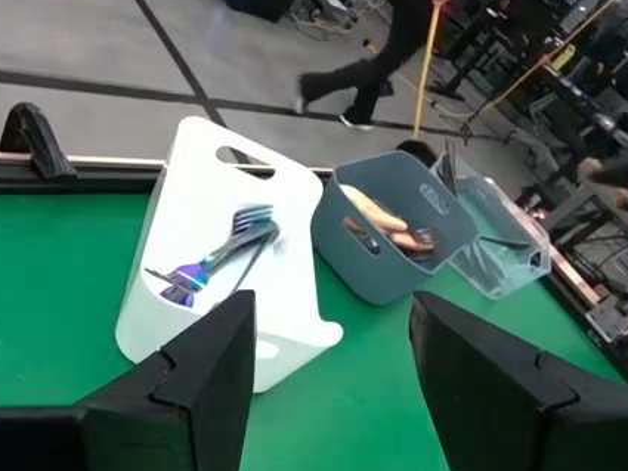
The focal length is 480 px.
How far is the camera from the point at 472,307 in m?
0.619

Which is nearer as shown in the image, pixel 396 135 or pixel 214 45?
pixel 214 45

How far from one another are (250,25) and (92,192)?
316.4 cm

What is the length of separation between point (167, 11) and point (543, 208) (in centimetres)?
237.8

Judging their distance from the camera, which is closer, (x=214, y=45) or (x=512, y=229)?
(x=512, y=229)

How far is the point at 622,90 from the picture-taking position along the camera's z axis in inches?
165.72

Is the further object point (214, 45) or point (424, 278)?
point (214, 45)

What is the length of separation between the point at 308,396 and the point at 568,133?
15.551 feet

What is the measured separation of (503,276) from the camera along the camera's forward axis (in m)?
0.661

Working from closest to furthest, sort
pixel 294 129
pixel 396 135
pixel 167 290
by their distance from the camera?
pixel 167 290, pixel 294 129, pixel 396 135

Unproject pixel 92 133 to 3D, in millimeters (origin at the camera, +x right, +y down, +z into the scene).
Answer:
(-797, -366, 1671)

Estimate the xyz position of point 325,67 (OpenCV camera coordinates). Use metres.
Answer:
(0.082, -1.228, 3.480)

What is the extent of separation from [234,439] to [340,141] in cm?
278.2

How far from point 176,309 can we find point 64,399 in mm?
89

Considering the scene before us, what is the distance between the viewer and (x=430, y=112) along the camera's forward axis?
3996 millimetres

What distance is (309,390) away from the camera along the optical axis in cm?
38.2

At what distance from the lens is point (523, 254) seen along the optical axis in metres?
0.708

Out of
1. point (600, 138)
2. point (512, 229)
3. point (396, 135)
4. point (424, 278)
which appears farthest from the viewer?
point (600, 138)

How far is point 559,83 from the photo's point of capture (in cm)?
430.9

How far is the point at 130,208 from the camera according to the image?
0.400 meters

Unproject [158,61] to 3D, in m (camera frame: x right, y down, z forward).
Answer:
(-0.754, -0.846, 2.270)

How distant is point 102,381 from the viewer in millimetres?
293

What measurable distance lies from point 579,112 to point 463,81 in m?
1.183
